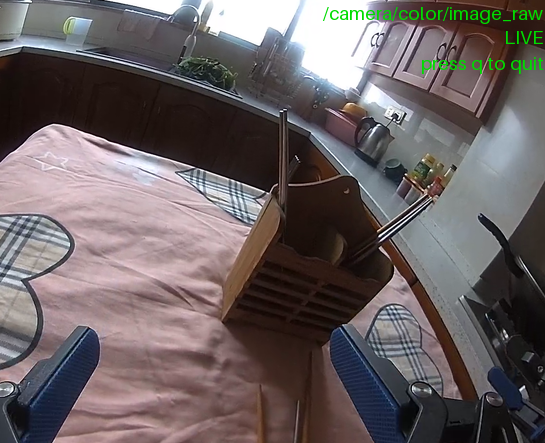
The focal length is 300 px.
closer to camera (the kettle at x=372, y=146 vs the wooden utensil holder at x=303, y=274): The wooden utensil holder.
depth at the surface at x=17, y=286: 0.195 m.
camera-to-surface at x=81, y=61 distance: 0.941 m.
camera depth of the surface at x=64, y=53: 0.893 m.
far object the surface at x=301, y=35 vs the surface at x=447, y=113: The surface at x=301, y=35.
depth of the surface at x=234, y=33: 1.649 m.
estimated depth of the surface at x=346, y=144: 1.658 m.
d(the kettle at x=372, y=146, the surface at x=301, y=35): 0.945 m.
